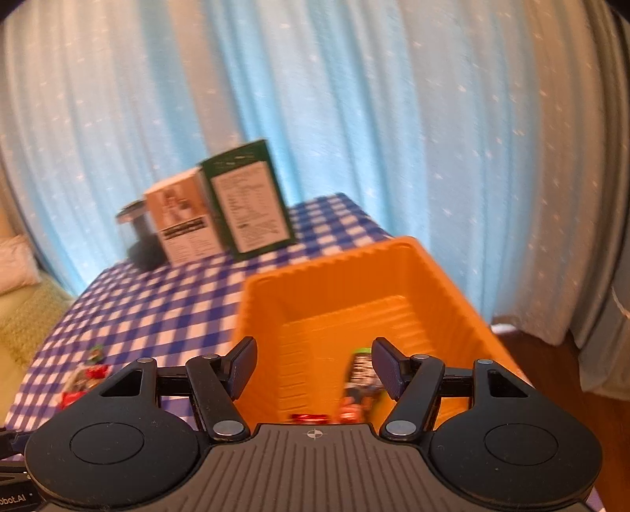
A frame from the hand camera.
need width of the green box
4.8 inches.

Checking: how far is the green box from my camera right now?
20.4 inches.

Now find how far the green box at (x=252, y=216) is from the orange tray at (x=309, y=313).
9.5 inches.

